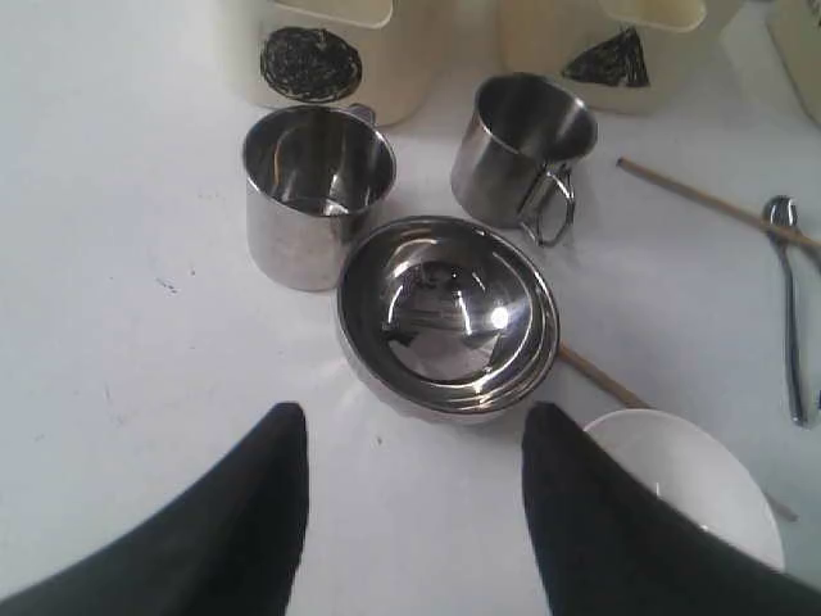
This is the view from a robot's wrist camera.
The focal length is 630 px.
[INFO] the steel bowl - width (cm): 11.4
